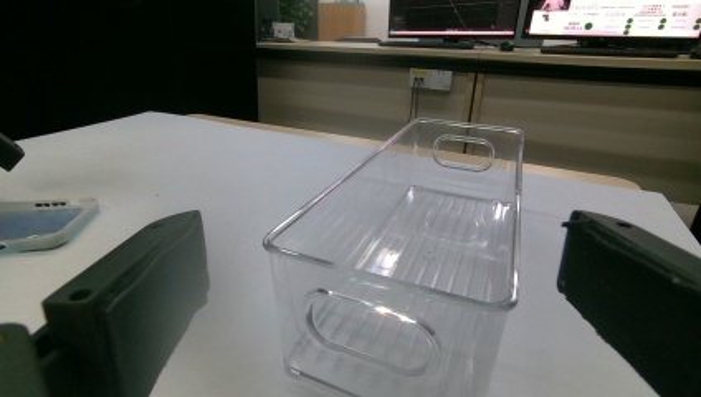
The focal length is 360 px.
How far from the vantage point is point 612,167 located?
1.357 m

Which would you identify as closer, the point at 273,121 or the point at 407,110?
the point at 407,110

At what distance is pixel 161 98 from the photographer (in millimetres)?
1370

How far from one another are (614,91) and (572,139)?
204 mm

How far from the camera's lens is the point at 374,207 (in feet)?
0.908

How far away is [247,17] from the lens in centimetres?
131.2

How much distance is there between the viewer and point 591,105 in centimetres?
129.8

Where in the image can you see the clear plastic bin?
(405,248)

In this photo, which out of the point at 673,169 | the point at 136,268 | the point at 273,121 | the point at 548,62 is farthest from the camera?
the point at 273,121

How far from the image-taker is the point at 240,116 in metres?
1.502

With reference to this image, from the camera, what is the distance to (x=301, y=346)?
0.169 meters

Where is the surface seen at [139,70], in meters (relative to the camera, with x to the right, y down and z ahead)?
(-0.741, -0.450, 1.259)

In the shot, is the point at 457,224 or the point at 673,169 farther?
the point at 673,169

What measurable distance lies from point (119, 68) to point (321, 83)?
80.7cm

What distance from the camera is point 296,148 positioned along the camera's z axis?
493 millimetres

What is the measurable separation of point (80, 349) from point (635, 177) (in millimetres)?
1706

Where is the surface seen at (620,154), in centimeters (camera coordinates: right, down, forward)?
(100.8, -16.0, 132.6)

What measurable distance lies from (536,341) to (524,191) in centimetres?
21.4
